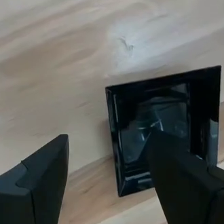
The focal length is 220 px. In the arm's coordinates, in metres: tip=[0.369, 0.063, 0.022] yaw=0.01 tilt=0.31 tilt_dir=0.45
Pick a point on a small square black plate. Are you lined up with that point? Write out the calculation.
Small square black plate: at (202, 96)
Spot straight below the gripper: (109, 144)
Offset right in the picture: about 0.049 m
Offset up in the picture: about 0.024 m
Picture right, in the arm's axes = (cos(yaw), sin(yaw)) = (cos(0.01), sin(0.01)) = (1.000, 0.010)
Picture up, in the arm's axes = (-sin(yaw), cos(yaw)) = (-0.010, 1.000)
Move = offset right * picture right + offset up * picture up = 0.049 * (1.000, 0.010) + 0.024 * (-0.010, 1.000) = (0.049, 0.024) m
Goal = tip + move = (0.369, 0.063) + (0.049, 0.024) = (0.418, 0.087) m
Length of the move = sqrt(0.049^2 + 0.024^2) = 0.055 m
Lined up (within 0.02 m)? 0.055 >= 0.02, so no
